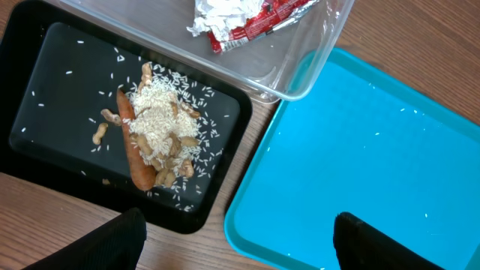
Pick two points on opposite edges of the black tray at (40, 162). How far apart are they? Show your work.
Physical size ~ 19.6 cm
Edges: (75, 195), (139, 46)
Apparent size = sqrt((139 - 75)**2 + (195 - 46)**2) = 162 px
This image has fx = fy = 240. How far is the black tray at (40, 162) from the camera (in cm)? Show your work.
Depth = focal length * physical size / apparent size = 240 * 19.6 / 162 = 29.0 cm
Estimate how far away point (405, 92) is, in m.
0.332
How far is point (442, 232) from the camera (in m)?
0.378
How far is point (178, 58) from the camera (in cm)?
29.8
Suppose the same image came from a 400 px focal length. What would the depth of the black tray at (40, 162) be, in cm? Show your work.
Depth = focal length * physical size / apparent size = 400 * 19.6 / 162 = 48.4 cm
